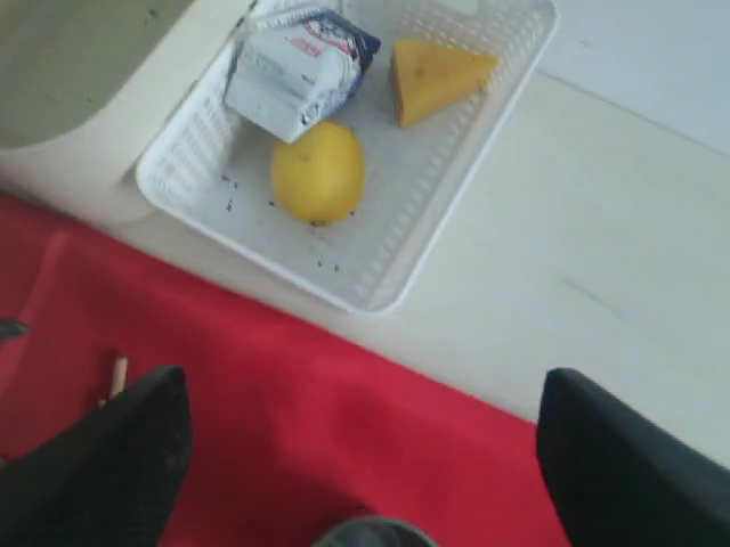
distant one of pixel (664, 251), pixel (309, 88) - pixel (664, 251)
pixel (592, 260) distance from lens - 377 millimeters
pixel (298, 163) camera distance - 319 millimeters
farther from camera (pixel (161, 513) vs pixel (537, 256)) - pixel (537, 256)
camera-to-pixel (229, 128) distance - 340 millimeters
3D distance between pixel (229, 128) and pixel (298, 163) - 54 millimeters
